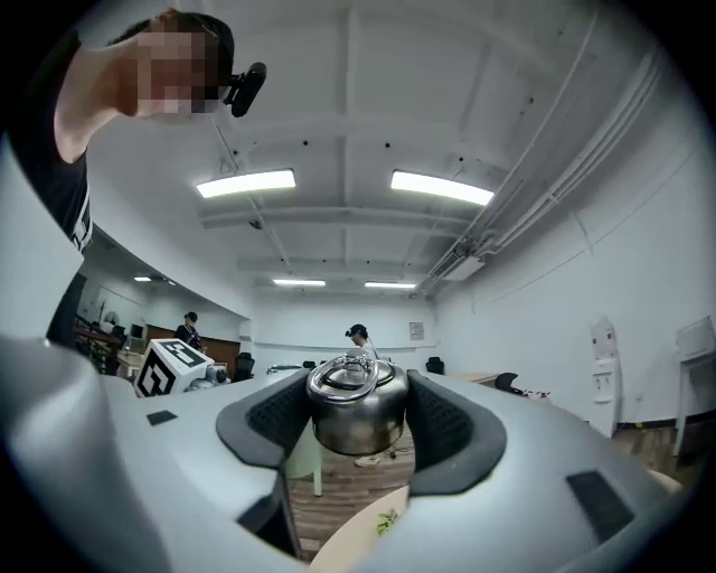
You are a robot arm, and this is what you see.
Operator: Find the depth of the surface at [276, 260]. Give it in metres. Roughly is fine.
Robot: Around 3.99 metres
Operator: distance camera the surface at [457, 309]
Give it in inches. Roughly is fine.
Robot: Around 159 inches
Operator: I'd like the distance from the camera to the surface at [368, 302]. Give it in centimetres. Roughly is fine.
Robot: Around 509 centimetres
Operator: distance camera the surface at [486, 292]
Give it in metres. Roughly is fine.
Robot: Around 3.05 metres
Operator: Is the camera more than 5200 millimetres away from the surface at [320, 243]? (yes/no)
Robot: No
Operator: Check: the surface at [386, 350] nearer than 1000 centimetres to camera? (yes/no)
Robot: Yes
